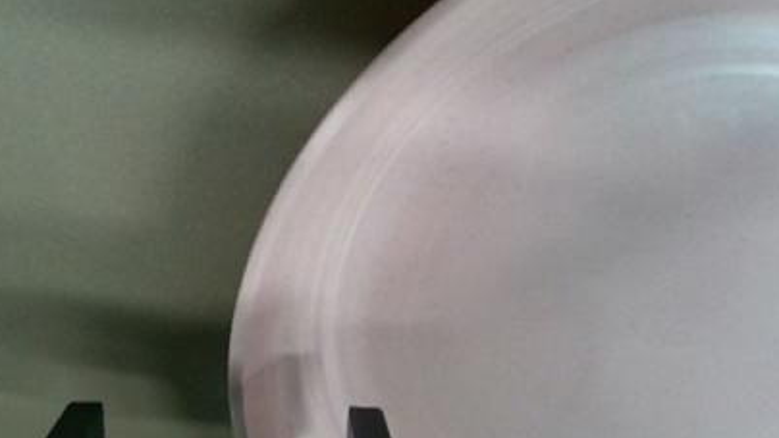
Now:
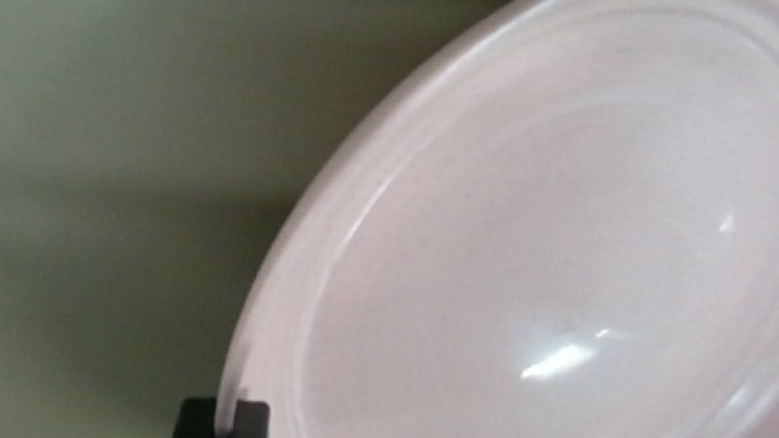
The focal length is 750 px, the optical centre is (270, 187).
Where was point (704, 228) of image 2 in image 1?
out of view
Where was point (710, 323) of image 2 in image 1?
out of view
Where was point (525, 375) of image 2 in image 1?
out of view
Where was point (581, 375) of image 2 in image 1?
out of view
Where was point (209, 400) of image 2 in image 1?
on the gripper
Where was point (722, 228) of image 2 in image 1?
out of view
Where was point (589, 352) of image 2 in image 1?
out of view
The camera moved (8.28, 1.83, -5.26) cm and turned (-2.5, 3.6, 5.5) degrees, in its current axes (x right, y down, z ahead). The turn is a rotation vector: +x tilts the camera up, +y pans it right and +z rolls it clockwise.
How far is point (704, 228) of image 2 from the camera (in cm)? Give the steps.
In image 1: out of view, so can't triangulate
Estimated depth ≈ 19.2 cm
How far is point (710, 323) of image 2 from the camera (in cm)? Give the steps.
In image 1: out of view, so can't triangulate
Estimated depth ≈ 20.4 cm
